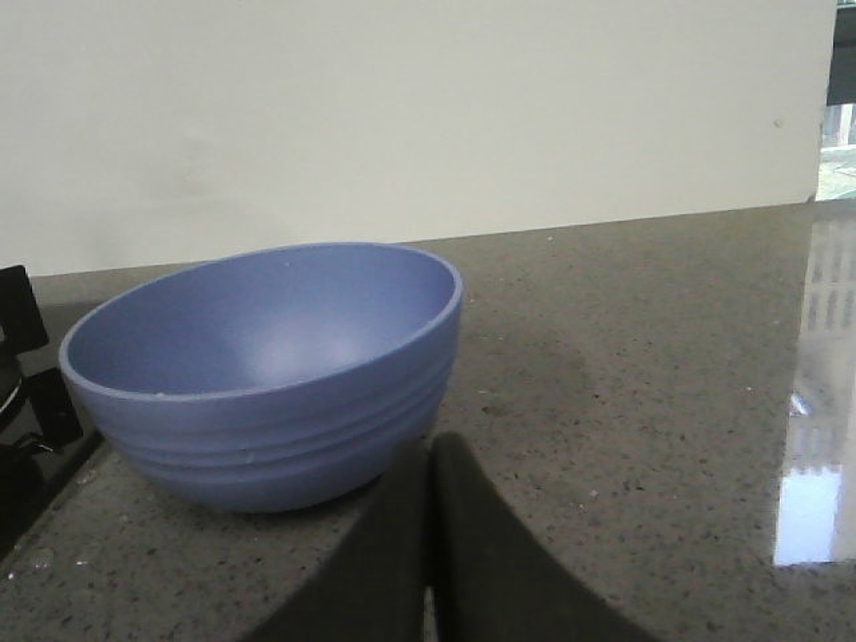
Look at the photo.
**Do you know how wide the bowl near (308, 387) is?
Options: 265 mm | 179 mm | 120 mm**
120 mm

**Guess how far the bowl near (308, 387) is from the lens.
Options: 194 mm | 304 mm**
194 mm

